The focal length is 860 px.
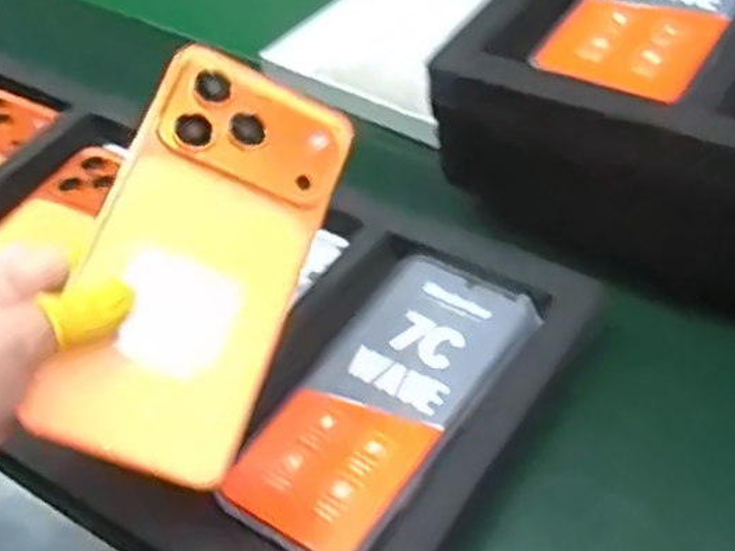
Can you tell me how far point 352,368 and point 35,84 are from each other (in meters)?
0.34

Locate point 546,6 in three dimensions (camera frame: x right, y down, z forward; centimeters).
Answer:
(9.2, -13.7, 44.9)

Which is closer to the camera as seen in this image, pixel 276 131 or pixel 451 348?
pixel 276 131

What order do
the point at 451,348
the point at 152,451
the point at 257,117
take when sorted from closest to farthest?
the point at 152,451 < the point at 257,117 < the point at 451,348

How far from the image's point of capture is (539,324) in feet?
1.34

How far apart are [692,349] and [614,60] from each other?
145 millimetres

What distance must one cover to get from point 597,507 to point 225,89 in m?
0.24

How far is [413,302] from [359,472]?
9.8 centimetres

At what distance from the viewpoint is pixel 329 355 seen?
420 mm

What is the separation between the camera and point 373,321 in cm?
43.0

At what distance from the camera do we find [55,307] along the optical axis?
30.5cm

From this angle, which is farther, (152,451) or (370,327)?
(370,327)

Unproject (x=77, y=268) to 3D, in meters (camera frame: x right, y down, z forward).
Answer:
(-0.105, -0.002, 0.324)

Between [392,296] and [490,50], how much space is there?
128 millimetres

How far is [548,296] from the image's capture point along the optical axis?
417 mm

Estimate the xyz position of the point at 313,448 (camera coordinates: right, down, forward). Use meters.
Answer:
(-0.025, 0.079, 0.389)

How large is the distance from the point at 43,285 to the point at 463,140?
22.8 centimetres

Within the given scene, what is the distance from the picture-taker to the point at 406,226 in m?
0.47

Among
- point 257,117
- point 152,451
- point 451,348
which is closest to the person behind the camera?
point 152,451

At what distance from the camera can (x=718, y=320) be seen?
407mm

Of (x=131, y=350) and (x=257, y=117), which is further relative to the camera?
(x=257, y=117)

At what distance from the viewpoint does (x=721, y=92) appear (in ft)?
1.23

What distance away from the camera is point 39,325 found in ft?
0.98
